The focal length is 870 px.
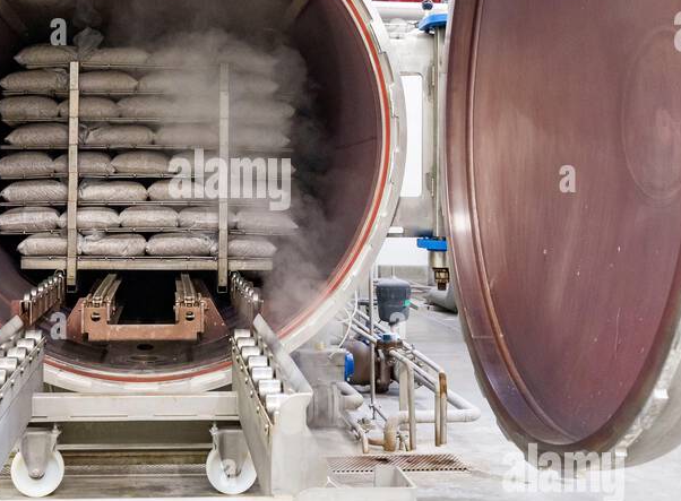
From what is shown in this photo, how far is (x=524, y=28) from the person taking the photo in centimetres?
204

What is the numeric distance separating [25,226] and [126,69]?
0.67m

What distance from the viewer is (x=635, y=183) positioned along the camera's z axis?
162cm

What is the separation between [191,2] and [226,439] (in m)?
1.54

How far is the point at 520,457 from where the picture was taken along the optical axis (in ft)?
9.32

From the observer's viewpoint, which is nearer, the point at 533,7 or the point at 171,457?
the point at 533,7

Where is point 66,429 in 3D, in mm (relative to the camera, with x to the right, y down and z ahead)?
(-750, 490, 2310)

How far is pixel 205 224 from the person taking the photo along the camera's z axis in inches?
110

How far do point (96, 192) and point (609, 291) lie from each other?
1.65 meters

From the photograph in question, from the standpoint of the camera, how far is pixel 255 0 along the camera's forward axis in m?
2.97

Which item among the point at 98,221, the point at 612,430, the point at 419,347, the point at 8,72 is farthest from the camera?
the point at 419,347

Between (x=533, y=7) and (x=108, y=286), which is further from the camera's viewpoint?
(x=108, y=286)

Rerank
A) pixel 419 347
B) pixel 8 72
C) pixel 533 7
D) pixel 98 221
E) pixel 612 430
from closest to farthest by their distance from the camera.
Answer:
pixel 612 430 < pixel 533 7 < pixel 98 221 < pixel 8 72 < pixel 419 347

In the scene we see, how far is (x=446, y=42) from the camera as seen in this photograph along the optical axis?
2213 millimetres

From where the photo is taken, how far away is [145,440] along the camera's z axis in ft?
7.55

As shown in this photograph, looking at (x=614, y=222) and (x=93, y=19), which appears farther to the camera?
(x=93, y=19)

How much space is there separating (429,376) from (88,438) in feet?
4.51

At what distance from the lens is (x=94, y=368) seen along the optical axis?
2.15 meters

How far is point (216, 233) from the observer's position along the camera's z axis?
2.86 meters

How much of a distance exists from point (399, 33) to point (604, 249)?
119 cm

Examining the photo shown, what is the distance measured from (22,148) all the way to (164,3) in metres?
0.72

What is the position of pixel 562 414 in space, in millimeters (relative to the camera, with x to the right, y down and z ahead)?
(426, 319, 1771)

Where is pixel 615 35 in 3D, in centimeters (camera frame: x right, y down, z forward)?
(51, -40, 170)
